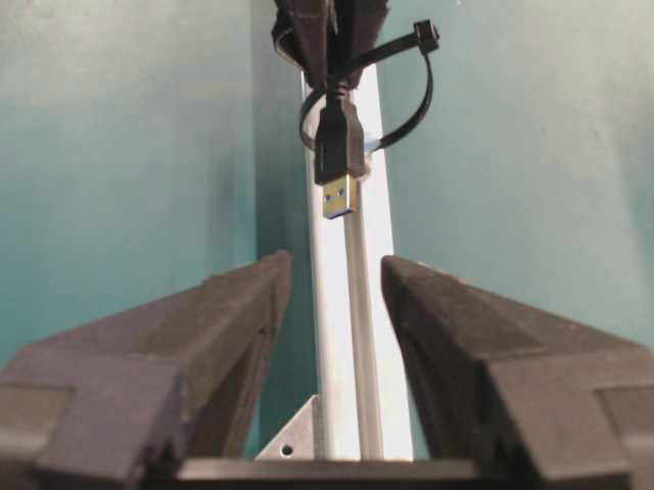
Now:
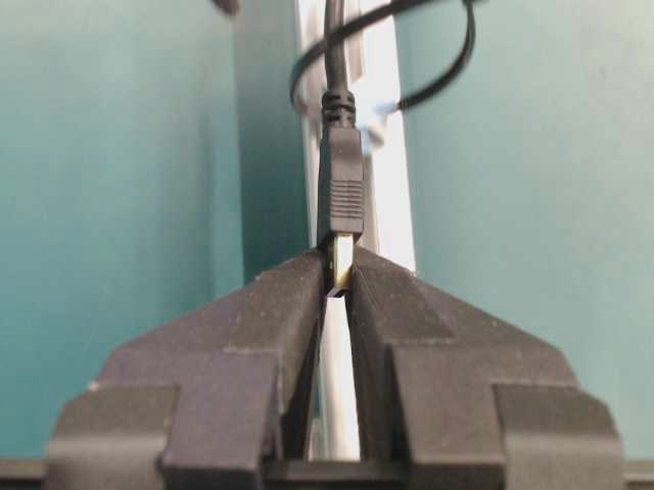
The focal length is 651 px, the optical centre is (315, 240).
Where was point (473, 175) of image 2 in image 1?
[444, 206]
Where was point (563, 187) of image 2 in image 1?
[516, 217]
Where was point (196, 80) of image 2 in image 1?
[224, 132]
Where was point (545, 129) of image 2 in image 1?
[500, 172]
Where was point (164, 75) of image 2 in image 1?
[198, 128]
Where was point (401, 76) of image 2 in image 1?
[385, 131]
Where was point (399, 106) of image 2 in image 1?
[381, 143]
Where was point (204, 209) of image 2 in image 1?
[228, 230]
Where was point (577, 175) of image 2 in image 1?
[527, 207]
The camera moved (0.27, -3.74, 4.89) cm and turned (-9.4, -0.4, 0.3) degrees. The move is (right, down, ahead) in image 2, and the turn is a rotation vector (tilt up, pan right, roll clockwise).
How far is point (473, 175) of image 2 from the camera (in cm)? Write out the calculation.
In image 1: (444, 206)
Lens distortion: small
Corrected for the turn = (444, 206) rotated by (9.4, 0.4, -0.3) degrees = (451, 96)
Shift in y = 96 - 175 = -79 px
Pixels from centre = 96 - 240 = -144 px
Depth = (focal length × move down - pixels from centre × move ahead) / shift = (651 × (-3.74) - (-144) × 4.89) / (-79) = (-2434.74 - (-704.16)) / (-79) = -1730.58 / (-79) = 21.9 cm
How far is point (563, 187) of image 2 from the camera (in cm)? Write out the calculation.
In image 1: (516, 217)
Lens distortion: small
Corrected for the turn = (516, 217) rotated by (9.4, 0.4, -0.3) degrees = (525, 107)
Shift in y = 107 - 187 = -80 px
Pixels from centre = 107 - 240 = -133 px
Depth = (focal length × move down - pixels from centre × move ahead) / shift = (651 × (-3.74) - (-133) × 4.89) / (-80) = (-2434.74 - (-650.37)) / (-80) = -1784.37 / (-80) = 22.3 cm
